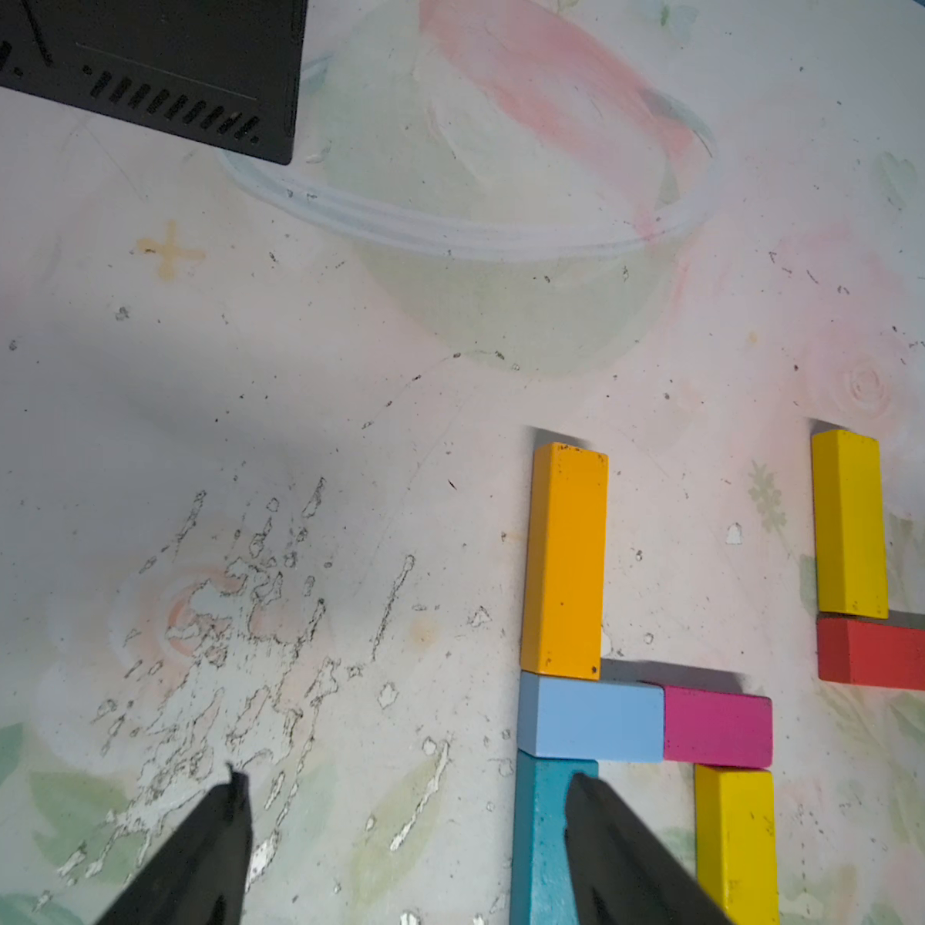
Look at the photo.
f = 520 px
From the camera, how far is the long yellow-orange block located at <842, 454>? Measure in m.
Approx. 0.270 m
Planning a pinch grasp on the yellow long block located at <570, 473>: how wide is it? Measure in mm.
Approx. 33 mm
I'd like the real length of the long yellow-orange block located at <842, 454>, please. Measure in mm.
Approx. 89 mm
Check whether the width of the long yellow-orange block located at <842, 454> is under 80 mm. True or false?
True
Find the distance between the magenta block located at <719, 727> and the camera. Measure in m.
Approx. 0.224 m
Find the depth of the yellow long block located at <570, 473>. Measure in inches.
Approx. 8.6 in
